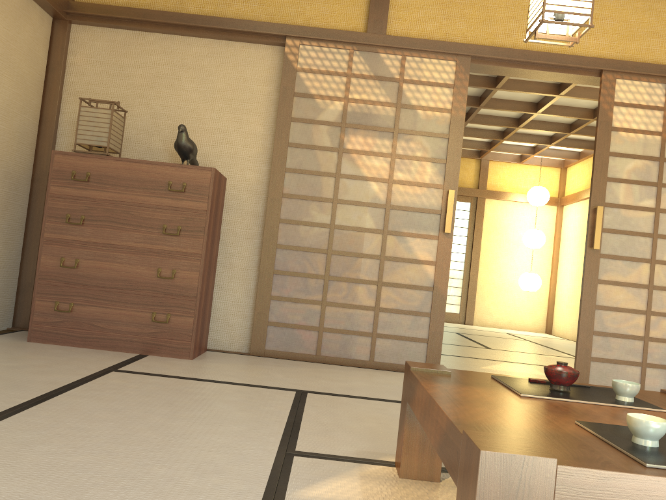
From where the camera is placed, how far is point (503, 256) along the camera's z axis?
10.1 m

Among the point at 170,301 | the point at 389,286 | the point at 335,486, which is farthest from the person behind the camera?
the point at 389,286

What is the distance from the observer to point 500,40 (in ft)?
13.8

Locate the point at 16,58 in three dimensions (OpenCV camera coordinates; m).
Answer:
(-2.06, -1.24, 3.76)

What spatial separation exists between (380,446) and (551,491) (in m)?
1.24

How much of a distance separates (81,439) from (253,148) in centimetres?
268

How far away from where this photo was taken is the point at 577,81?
425 cm

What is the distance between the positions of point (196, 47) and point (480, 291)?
7173 millimetres

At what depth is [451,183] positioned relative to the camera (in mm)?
4050

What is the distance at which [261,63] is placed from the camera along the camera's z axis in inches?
165

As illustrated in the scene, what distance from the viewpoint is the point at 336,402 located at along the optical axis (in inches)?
110

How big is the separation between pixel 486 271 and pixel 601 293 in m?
6.07

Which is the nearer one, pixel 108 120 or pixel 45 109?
pixel 108 120

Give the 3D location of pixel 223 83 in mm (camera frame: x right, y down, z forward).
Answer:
(-796, -1208, 4191)

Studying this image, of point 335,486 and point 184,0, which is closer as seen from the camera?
point 335,486

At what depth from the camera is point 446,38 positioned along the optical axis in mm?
4205

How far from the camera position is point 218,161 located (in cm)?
417

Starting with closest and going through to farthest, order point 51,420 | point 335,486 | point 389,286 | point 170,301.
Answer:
point 335,486 → point 51,420 → point 170,301 → point 389,286

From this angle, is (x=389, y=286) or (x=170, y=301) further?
(x=389, y=286)

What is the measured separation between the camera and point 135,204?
11.7ft

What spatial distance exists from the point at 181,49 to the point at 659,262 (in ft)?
12.2

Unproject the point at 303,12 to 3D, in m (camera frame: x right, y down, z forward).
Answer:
(-0.22, -1.73, 4.21)

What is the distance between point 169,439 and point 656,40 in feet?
14.0
